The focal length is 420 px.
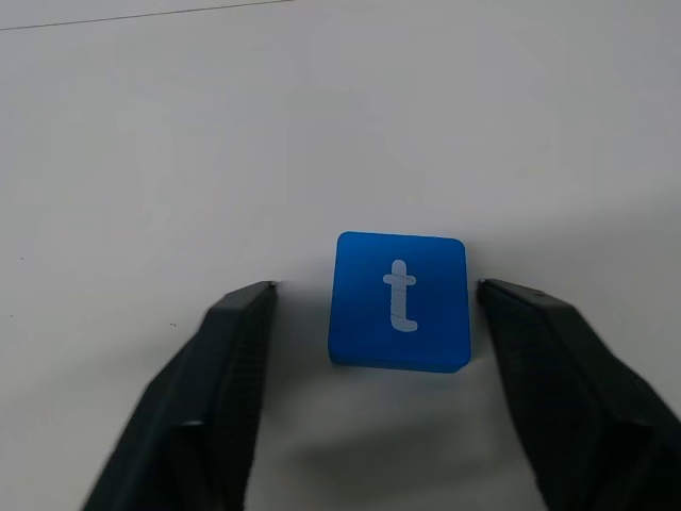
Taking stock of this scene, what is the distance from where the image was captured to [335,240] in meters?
0.120

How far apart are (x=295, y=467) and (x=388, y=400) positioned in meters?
0.026

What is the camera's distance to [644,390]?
0.203 ft

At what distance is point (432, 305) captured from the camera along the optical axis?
9.8cm

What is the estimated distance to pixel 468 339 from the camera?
9.4 cm

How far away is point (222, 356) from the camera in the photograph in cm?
6.7

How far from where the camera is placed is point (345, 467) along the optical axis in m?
0.092

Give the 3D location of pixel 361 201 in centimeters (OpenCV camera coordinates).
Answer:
(0.8, -1.6, 12.6)

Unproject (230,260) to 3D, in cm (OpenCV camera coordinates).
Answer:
(-2.9, 0.2, 11.8)

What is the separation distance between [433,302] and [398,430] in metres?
0.031

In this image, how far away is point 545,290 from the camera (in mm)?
111

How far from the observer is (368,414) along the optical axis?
9.8 centimetres

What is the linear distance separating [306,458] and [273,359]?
0.079ft

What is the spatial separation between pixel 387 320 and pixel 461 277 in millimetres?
21

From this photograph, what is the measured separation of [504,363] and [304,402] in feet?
0.153

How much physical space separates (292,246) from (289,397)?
0.042m

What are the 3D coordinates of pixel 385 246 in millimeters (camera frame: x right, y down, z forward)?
(13, -2, 105)

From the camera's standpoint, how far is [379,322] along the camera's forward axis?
9.6 centimetres

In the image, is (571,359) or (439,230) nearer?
(571,359)

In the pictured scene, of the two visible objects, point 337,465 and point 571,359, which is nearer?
point 571,359

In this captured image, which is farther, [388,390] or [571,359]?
[388,390]
